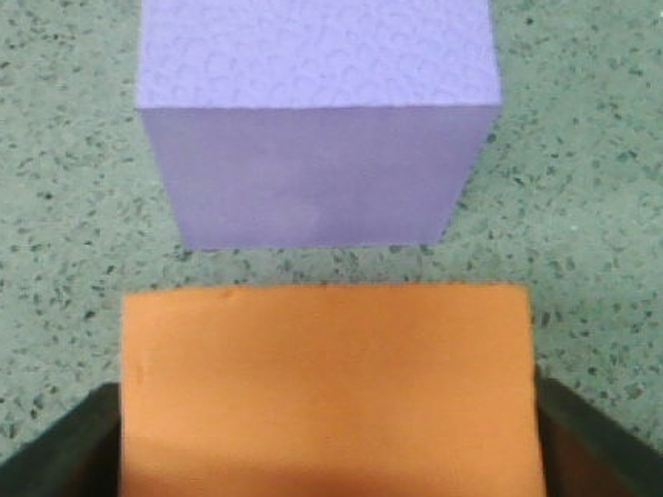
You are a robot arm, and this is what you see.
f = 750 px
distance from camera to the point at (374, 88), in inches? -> Close to 4.9 in.
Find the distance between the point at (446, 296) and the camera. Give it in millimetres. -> Maybe 110 mm.
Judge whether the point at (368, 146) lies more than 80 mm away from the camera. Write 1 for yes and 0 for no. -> 1
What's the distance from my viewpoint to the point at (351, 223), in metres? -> It's about 0.167 m away.
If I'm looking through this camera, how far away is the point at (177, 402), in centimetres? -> 9.9 cm or so.
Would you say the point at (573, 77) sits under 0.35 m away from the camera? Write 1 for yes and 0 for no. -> 1
